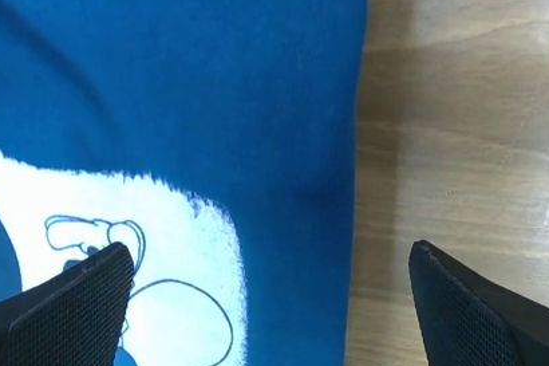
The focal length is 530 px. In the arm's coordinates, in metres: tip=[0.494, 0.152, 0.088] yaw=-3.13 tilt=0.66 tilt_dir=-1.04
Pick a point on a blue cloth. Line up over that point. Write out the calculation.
Blue cloth: at (111, 58)
Spot straight below the gripper: (299, 219)
Error right in the picture ≈ -0.071 m
Error up in the picture ≈ 0.050 m
Picture right, in the arm's axes = (cos(yaw), sin(yaw)) = (cos(-3.13), sin(-3.13)) = (-1.000, -0.012)
Picture up, in the arm's axes = (-sin(yaw), cos(yaw)) = (0.012, -1.000)
Move = error right × picture right + error up × picture up = -0.071 × (-1.000, -0.012) + 0.050 × (0.012, -1.000) = (0.072, -0.049) m
Goal = tip + move = (0.494, 0.152) + (0.072, -0.049) = (0.566, 0.103) m
Distance to move = √(0.072² + (-0.049)²) = 0.087 m
Lined up before moving (within 0.02 m)? 0.087 ≥ 0.02, so no
